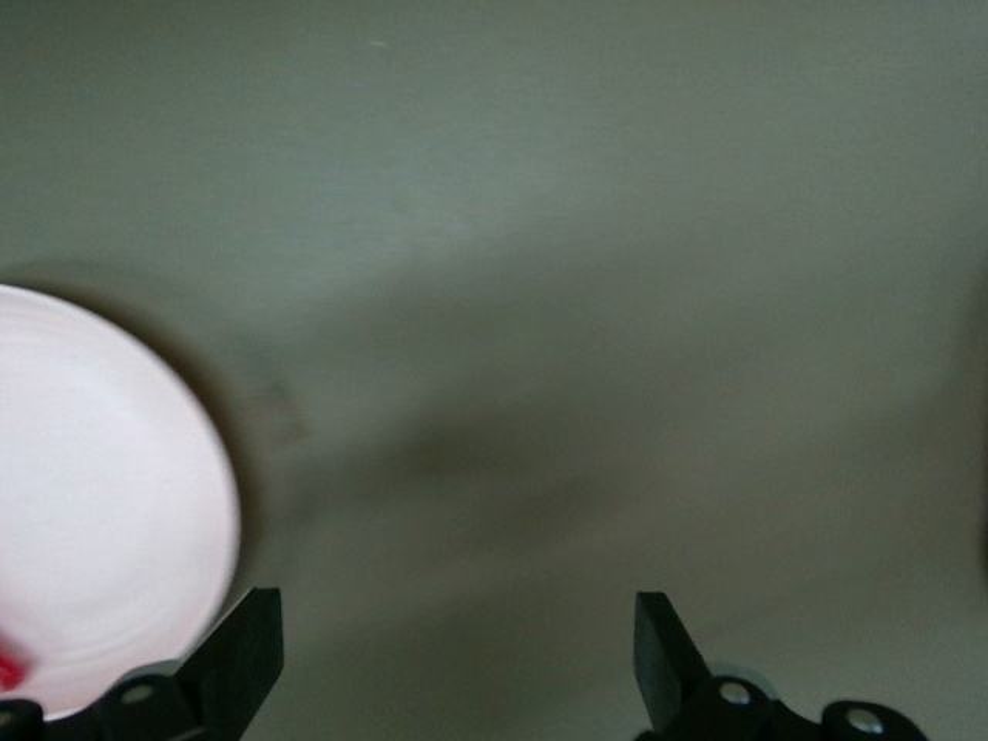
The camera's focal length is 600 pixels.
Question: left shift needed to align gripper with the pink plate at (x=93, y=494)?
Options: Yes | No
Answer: Yes

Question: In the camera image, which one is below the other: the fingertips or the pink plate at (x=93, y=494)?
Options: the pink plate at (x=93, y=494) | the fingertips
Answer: the fingertips

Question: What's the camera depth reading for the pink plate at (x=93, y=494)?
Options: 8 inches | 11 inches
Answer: 11 inches

